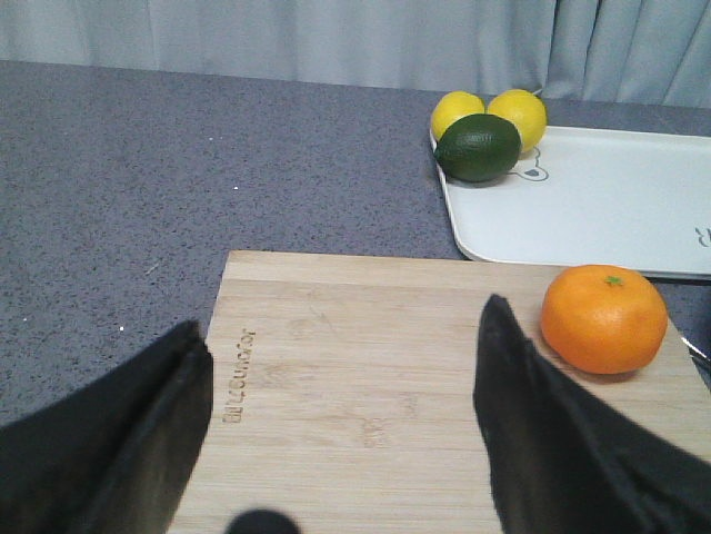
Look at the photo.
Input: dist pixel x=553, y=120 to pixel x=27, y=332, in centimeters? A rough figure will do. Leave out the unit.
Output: 63
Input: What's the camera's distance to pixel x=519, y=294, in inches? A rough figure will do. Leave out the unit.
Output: 16
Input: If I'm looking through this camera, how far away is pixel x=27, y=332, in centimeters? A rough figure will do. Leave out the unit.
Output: 37
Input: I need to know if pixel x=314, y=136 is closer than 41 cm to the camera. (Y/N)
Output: N
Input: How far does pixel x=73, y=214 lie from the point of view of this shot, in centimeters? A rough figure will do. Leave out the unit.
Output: 47
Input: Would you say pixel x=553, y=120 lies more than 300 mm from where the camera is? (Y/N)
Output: Y
